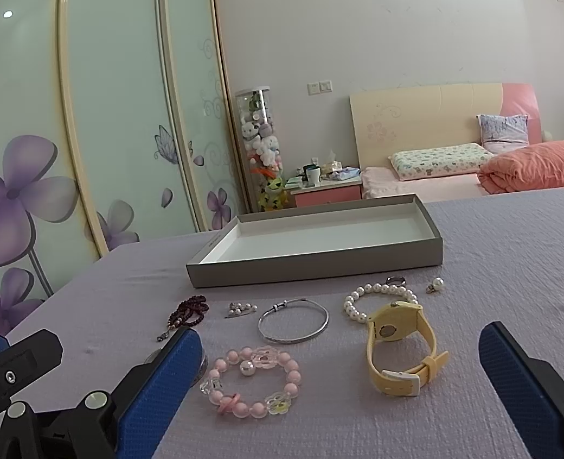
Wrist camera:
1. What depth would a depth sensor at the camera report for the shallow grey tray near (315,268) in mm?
391
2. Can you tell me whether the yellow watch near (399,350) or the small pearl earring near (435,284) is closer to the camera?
yellow watch
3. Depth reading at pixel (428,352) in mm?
236
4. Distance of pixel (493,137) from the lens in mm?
1948
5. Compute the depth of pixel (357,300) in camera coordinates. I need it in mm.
335
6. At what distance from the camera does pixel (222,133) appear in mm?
2259
